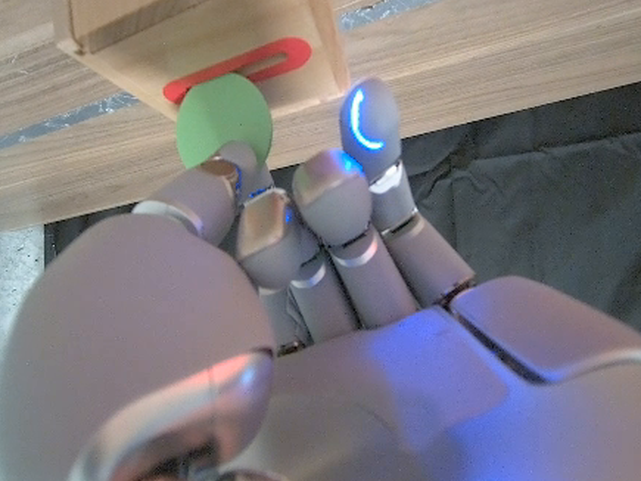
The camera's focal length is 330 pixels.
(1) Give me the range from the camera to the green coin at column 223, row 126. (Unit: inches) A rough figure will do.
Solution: 5 inches
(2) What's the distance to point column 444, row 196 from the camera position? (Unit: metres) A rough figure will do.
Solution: 0.51 metres
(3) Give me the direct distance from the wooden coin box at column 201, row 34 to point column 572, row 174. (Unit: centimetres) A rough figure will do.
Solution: 55 centimetres
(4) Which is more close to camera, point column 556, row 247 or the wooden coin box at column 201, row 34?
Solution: the wooden coin box at column 201, row 34
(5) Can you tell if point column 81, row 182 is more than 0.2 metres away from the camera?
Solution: yes
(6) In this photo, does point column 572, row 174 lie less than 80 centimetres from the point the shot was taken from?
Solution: yes
